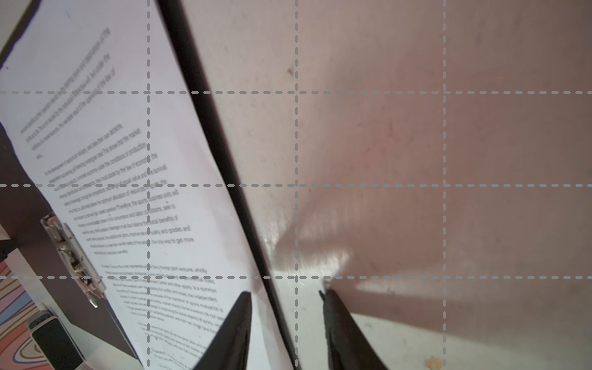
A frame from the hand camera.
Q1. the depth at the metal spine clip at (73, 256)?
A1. 20.8cm

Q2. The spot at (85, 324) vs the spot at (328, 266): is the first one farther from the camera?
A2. yep

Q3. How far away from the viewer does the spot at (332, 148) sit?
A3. 6.8cm

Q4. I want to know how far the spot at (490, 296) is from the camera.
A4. 6.3cm

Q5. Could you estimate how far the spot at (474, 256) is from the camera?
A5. 6.1cm

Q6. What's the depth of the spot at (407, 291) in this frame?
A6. 7.4cm

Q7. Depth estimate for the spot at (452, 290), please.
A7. 6.7cm

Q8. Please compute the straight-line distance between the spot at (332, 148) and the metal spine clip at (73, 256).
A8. 28.1cm

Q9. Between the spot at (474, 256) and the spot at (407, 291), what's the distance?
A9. 2.4cm

